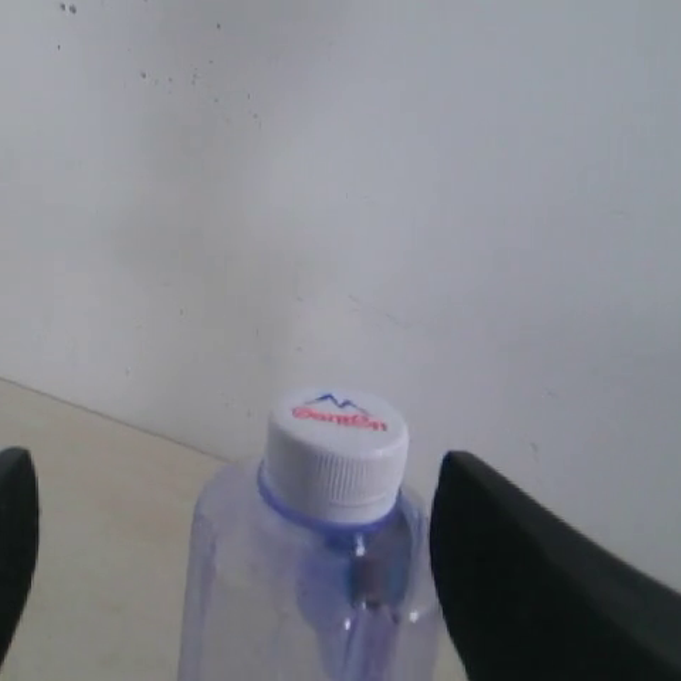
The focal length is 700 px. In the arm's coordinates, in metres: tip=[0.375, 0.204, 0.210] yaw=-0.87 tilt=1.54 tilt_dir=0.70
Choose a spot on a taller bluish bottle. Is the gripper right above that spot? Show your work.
Taller bluish bottle: pixel (311, 580)
Going straight down, the gripper lands: below the picture
Error right in the picture ≈ 0.019 m
Error up in the picture ≈ 0.022 m
Picture right, in the arm's axes = (cos(yaw), sin(yaw)) = (cos(-0.87), sin(-0.87)) = (0.645, -0.764)
Picture up, in the arm's axes = (-sin(yaw), cos(yaw)) = (0.764, 0.645)
Move = error right × picture right + error up × picture up = 0.019 × (0.645, -0.764) + 0.022 × (0.764, 0.645) = (0.029, 0.000) m
New position = tip + move = (0.375, 0.204) + (0.029, 0.000) = (0.404, 0.204) m
Distance to move = √(0.029² + 0.000²) = 0.029 m
Lined up (within 0.02 m)? 0.029 ≥ 0.02, so no
